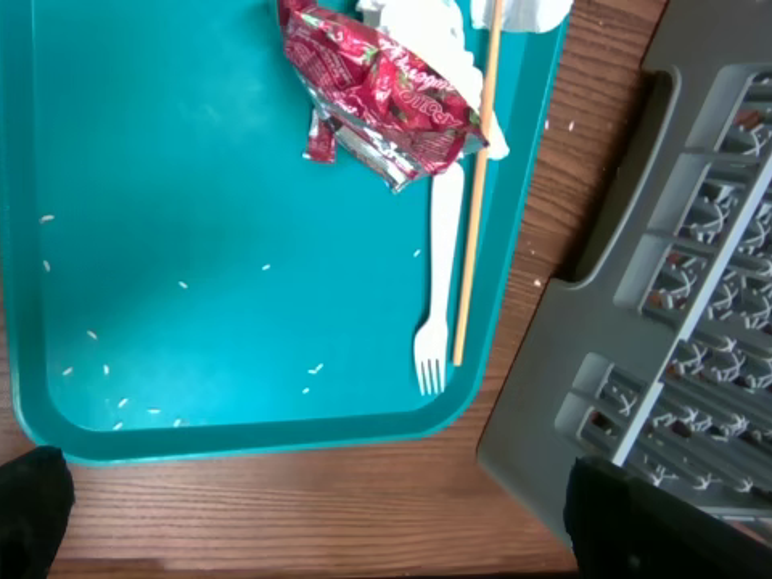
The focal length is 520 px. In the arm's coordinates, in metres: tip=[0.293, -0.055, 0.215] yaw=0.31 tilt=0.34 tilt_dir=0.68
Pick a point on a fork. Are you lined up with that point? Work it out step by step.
Fork: pixel (441, 230)
Spot straight below the gripper: (194, 227)
Gap right in the picture: about 0.153 m
Gap up in the picture: about -0.010 m
Picture right, in the arm's axes = (cos(yaw), sin(yaw)) = (cos(0.31), sin(0.31)) = (0.952, 0.305)
Picture up, in the arm's axes = (-sin(yaw), cos(yaw)) = (-0.305, 0.952)
Move = gap right * picture right + gap up * picture up = 0.153 * (0.952, 0.305) + (-0.010) * (-0.305, 0.952) = (0.149, 0.037) m
Goal = tip + move = (0.293, -0.055) + (0.149, 0.037) = (0.442, -0.018) m
Distance to move = sqrt(0.149^2 + 0.037^2) = 0.154 m
Lined up (within 0.02 m)? 0.154 >= 0.02, so no
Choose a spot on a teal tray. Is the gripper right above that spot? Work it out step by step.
Teal tray: pixel (151, 106)
Spot straight below the gripper: (194, 227)
Gap right in the picture: about -0.017 m
Gap up in the picture: about 0.064 m
Picture right, in the arm's axes = (cos(yaw), sin(yaw)) = (cos(0.31), sin(0.31)) = (0.952, 0.305)
Picture up, in the arm's axes = (-sin(yaw), cos(yaw)) = (-0.305, 0.952)
Move = gap right * picture right + gap up * picture up = -0.017 * (0.952, 0.305) + 0.064 * (-0.305, 0.952) = (-0.036, 0.056) m
Goal = tip + move = (0.293, -0.055) + (-0.036, 0.056) = (0.257, 0.001) m
Distance to move = sqrt((-0.036)^2 + 0.056^2) = 0.067 m
Lined up (within 0.02 m)? 0.067 >= 0.02, so no
